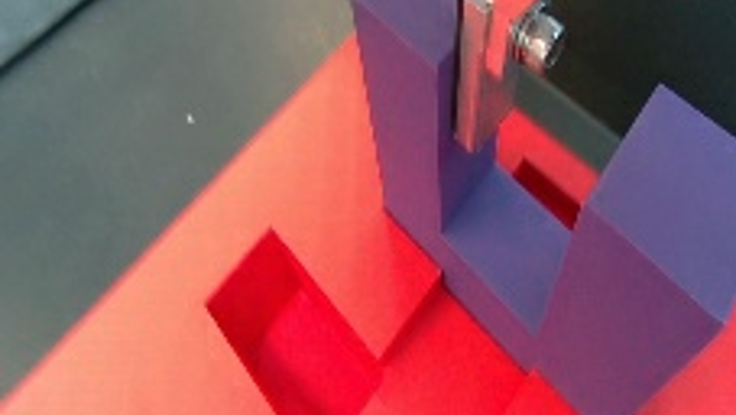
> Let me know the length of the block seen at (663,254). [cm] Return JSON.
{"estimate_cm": 7.9}
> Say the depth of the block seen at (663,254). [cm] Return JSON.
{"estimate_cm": 9.8}
